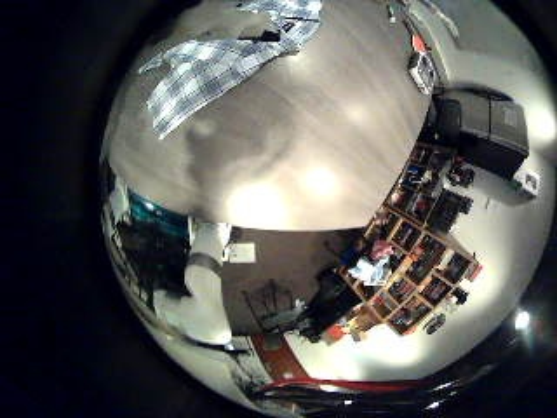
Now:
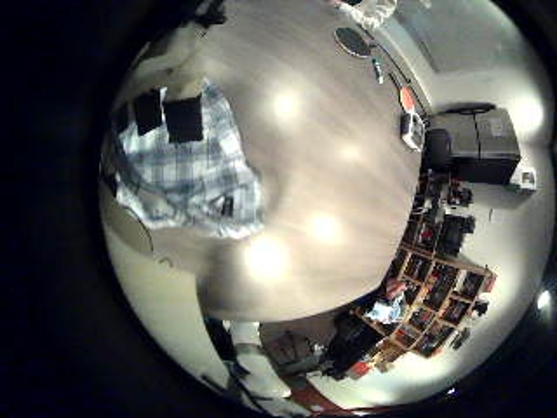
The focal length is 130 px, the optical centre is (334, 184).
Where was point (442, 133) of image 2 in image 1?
[455, 104]
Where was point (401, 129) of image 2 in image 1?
[409, 63]
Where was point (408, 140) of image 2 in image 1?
[414, 73]
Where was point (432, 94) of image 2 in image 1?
[451, 68]
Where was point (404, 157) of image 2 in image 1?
[410, 91]
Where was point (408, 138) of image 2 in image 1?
[415, 71]
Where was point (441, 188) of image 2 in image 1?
[444, 163]
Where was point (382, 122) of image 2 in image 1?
[389, 48]
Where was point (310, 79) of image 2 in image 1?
[325, 0]
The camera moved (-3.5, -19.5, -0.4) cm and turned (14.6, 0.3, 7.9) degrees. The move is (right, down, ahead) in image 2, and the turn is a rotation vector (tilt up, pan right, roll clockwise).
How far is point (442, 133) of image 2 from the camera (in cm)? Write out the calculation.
In image 1: (455, 104)
Lens distortion: too large to triangulate
Depth ≈ 110.6 cm
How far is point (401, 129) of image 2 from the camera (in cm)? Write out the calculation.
In image 1: (409, 63)
Lens distortion: too large to triangulate
Depth ≈ 49.6 cm
